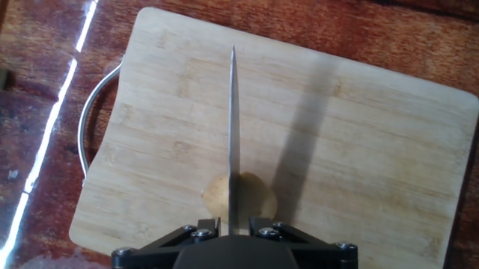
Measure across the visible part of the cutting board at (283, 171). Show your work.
Physical span ≈ 32.8 cm
Edges: (108, 125), (453, 216)
Span in pixels = √((453 − 108)² + (216 − 125)²) = 357 px
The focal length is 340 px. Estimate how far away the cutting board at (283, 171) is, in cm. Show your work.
Depth = focal length × physical span ÷ span in pixels = 340 × 32.8 ÷ 357 = 31.2 cm
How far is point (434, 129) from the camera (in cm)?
31.2
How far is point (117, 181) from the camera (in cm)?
31.5
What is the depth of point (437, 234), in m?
0.305
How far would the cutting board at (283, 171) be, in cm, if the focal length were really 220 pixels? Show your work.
Depth = focal length × physical span ÷ span in pixels = 220 × 32.8 ÷ 357 = 20.2 cm
